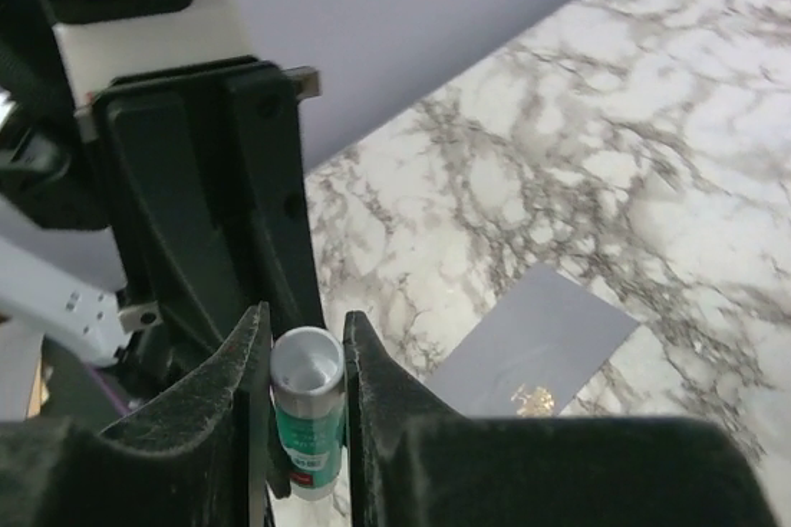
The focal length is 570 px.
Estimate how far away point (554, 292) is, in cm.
52.1
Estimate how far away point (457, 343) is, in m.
0.54
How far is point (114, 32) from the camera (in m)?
0.17
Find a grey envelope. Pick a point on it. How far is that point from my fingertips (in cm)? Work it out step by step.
Where the fingertips would meet: pixel (315, 320), depth ≈ 14.9 cm
Grey envelope: pixel (549, 335), depth ≈ 50.1 cm
Ahead = object depth - fingertip depth = 50.1 - 14.9 = 35.2 cm
Right of the fingertips ≈ 19.5 cm
Down from the fingertips ≈ 6.0 cm
Distance = √(ahead² + right² + down²) = √(35.2² + 19.5² + 6.0²) = 40.7 cm
